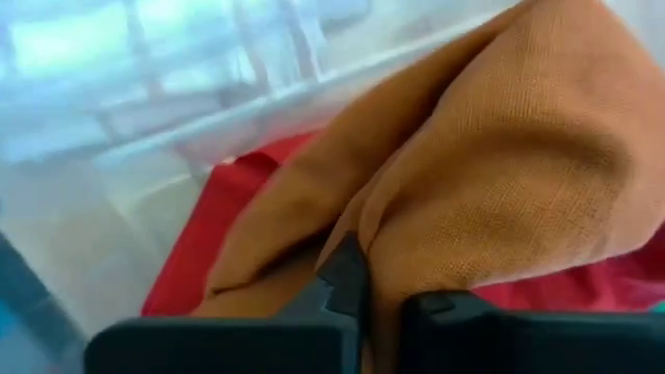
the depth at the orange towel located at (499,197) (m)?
About 0.075 meters
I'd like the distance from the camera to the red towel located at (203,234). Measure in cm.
About 17.4 centimeters
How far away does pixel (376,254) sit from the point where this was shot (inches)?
About 3.3 inches
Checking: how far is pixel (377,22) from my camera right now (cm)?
About 18.3 centimeters
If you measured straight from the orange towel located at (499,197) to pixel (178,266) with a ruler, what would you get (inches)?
About 6.2 inches
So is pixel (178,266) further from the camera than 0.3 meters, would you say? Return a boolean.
False
